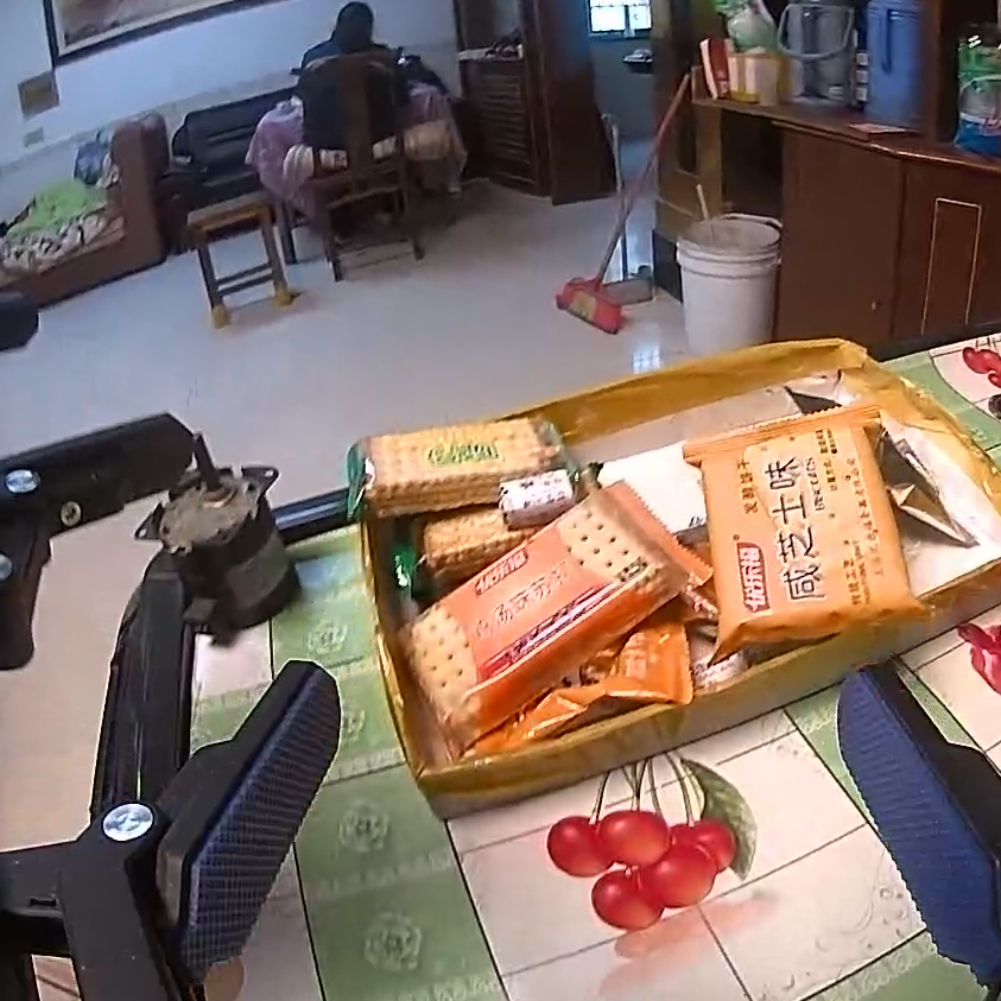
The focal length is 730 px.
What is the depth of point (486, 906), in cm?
21.1
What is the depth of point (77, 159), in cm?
366.4
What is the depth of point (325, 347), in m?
2.452
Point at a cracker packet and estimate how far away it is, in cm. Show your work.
Position in the image: (805, 542)
Endpoints: (710, 548), (893, 510)
Size in the image = sqrt((893 - 710)^2 + (548 - 510)^2) = 187 px
Real size: about 6.9 cm
Distance from the camera = focal length * real size / size in the image = 730 * 6.9 / 187 = 26.9 cm
